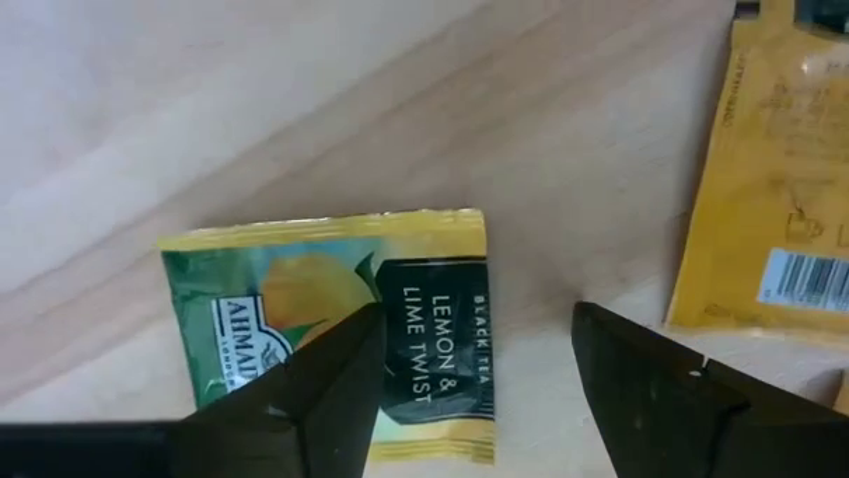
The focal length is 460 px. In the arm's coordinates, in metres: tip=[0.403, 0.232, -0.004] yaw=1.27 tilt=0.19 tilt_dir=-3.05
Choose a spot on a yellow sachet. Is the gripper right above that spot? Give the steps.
Yellow sachet: at (799, 182)
Spot straight below the gripper: (490, 327)
Gap right in the picture: about 0.063 m
Gap up in the picture: about 0.035 m
Picture right, in the arm's axes = (cos(yaw), sin(yaw)) = (cos(1.27), sin(1.27)) = (0.296, 0.955)
Picture up, in the arm's axes = (-sin(yaw), cos(yaw)) = (-0.955, 0.296)
Move = gap right * picture right + gap up * picture up = 0.063 * (0.296, 0.955) + 0.035 * (-0.955, 0.296) = (-0.015, 0.071) m
New position = tip + move = (0.403, 0.232) + (-0.015, 0.071) = (0.388, 0.303) m
Length of the move = sqrt((-0.015)^2 + 0.071^2) = 0.073 m
Lined up (within 0.02 m)? 0.073 >= 0.02, so no
